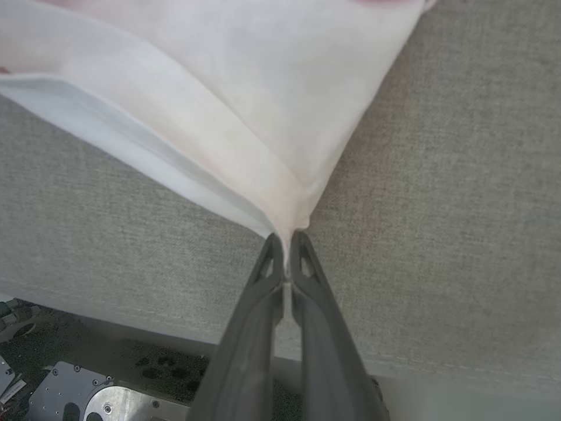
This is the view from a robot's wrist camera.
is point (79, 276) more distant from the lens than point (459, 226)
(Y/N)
Y
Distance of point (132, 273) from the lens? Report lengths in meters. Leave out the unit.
0.122
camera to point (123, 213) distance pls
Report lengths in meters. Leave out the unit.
0.114
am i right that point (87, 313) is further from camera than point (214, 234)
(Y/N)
Y
